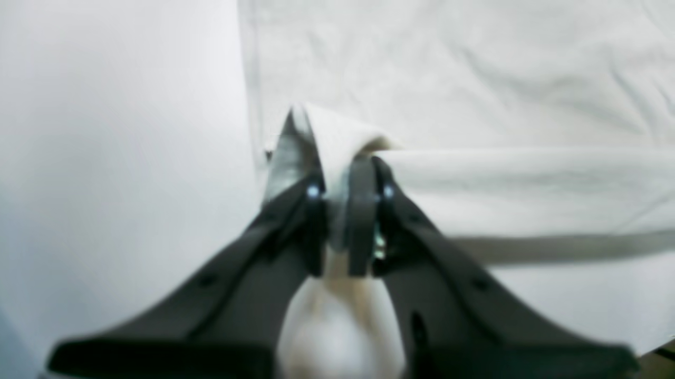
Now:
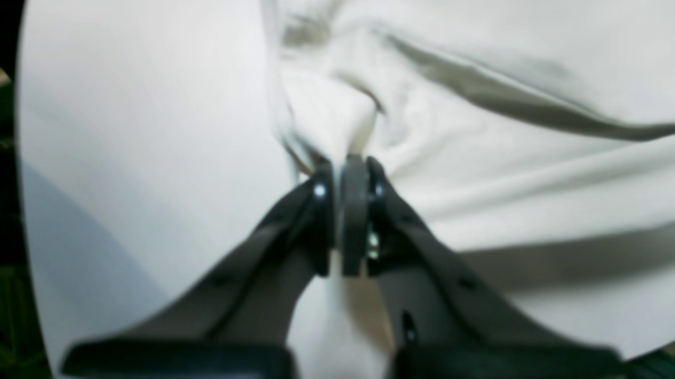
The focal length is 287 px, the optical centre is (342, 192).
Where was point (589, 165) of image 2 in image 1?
[510, 172]
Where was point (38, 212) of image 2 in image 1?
out of view
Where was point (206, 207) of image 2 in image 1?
[35, 184]
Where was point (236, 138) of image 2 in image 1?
[87, 92]
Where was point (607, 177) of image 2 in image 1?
[526, 187]
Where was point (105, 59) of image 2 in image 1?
out of view
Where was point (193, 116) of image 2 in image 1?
[24, 53]
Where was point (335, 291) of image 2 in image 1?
hidden
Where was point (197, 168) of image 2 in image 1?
[25, 128]
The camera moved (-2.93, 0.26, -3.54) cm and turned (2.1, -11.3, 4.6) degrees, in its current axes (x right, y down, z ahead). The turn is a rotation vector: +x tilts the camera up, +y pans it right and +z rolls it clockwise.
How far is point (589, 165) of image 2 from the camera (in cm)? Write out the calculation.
Match in image 1: (510, 172)
Lens distortion: small
Corrected for the turn = (510, 172) rotated by (-2.1, 11.3, -4.6) degrees = (594, 162)
Shift in x = 594 - 589 = 5 px, too small to triangulate
Depth by eye ≈ 16.6 cm
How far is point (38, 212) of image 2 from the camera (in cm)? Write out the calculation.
Match in image 1: out of view, so can't triangulate
Depth by eye ≈ 23.0 cm
